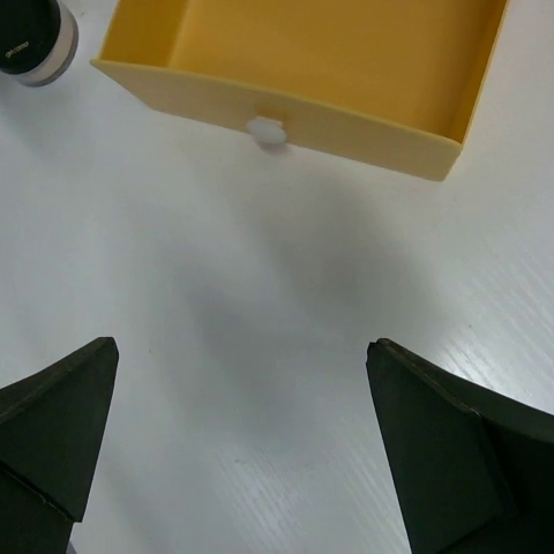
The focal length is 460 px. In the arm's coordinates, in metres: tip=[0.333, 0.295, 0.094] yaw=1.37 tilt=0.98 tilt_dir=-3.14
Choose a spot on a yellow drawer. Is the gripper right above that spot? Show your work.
Yellow drawer: at (373, 81)
Going straight down, the gripper lands at: (299, 339)
Error right in the image: about 0.044 m
Error up in the image: about 0.141 m
Image right, in the arm's axes = (cos(yaw), sin(yaw)) = (cos(1.37), sin(1.37)) = (0.199, 0.980)
Image up, in the arm's axes = (-sin(yaw), cos(yaw)) = (-0.980, 0.199)
Move = error right * image right + error up * image up = 0.044 * (0.199, 0.980) + 0.141 * (-0.980, 0.199) = (-0.129, 0.071) m
Target = tip + move = (0.333, 0.295) + (-0.129, 0.071) = (0.204, 0.366) m
Length of the move = sqrt((-0.129)^2 + 0.071^2) = 0.147 m
Lined up (within 0.02 m)? 0.147 >= 0.02, so no
